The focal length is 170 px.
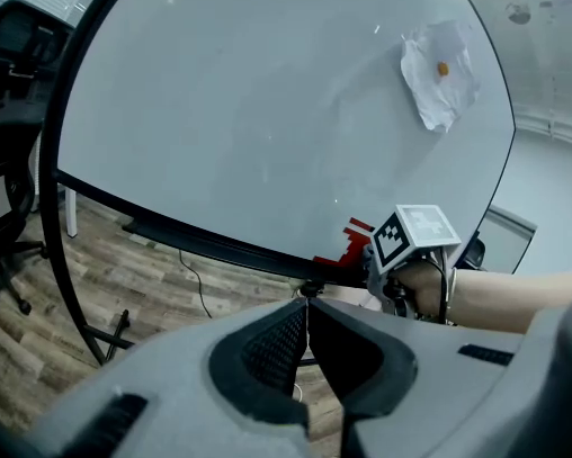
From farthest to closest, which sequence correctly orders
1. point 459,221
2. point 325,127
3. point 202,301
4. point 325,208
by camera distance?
point 202,301 → point 459,221 → point 325,208 → point 325,127

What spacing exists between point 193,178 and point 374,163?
271 millimetres

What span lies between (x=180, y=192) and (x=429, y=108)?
0.435 meters

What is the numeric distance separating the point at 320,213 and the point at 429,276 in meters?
0.177

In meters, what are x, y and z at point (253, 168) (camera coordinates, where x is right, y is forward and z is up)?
(-0.043, 0.212, 0.079)

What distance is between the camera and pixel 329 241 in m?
0.295

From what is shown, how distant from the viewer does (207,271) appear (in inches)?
49.37

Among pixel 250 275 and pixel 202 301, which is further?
pixel 250 275

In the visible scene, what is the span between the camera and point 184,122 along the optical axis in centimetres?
16.7

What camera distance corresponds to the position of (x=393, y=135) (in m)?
0.225

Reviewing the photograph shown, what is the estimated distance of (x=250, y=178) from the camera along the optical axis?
0.218 m

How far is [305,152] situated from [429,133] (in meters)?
0.266

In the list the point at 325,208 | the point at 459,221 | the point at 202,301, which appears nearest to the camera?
the point at 325,208

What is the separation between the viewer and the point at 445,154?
0.864 feet

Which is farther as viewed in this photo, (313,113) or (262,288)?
(262,288)

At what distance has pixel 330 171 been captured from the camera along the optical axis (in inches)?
9.26

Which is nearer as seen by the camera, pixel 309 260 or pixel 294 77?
pixel 294 77

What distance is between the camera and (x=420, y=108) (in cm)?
19.8

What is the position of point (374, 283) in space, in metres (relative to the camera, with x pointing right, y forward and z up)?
(0.116, 0.203, -0.074)

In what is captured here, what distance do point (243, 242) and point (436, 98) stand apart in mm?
445

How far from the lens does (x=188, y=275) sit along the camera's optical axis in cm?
113.9

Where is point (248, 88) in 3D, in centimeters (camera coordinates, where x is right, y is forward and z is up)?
(-4.9, 16.4, 16.6)

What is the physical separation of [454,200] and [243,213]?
547 mm
